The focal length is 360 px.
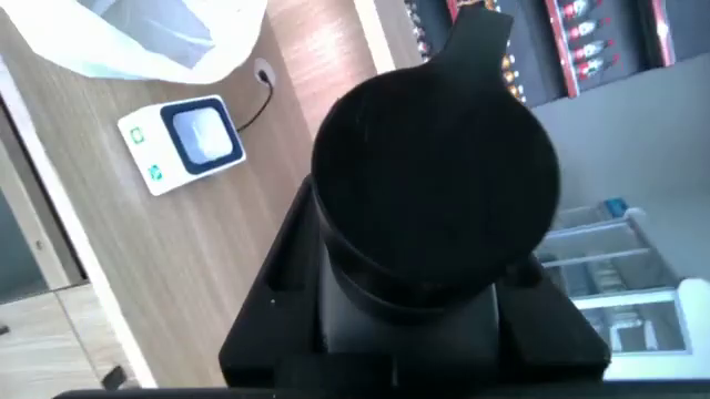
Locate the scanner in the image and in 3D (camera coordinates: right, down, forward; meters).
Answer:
(189,141), at (-0.191, -0.069, 0.423)

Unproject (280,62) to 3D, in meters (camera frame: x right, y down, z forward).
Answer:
(-0.146, -0.278, 0.729)

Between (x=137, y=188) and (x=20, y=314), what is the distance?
0.303m

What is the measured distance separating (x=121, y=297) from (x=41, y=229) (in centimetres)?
13.1

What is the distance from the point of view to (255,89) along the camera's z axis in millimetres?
647

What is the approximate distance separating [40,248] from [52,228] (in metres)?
0.032

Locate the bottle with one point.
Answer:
(433, 190)

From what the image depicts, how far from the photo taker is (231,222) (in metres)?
0.532

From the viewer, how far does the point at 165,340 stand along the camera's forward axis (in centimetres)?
41.3

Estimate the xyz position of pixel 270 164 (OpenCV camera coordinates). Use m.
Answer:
(-0.144, -0.062, 0.634)

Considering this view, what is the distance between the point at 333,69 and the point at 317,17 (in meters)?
0.101

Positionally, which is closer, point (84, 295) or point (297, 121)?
point (84, 295)

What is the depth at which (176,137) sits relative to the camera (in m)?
0.410

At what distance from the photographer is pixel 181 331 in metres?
0.430

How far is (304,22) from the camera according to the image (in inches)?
27.73

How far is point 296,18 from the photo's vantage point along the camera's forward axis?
708 millimetres

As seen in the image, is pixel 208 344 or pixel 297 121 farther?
pixel 297 121

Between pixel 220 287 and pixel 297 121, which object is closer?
pixel 220 287

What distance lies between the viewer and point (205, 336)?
1.495 feet
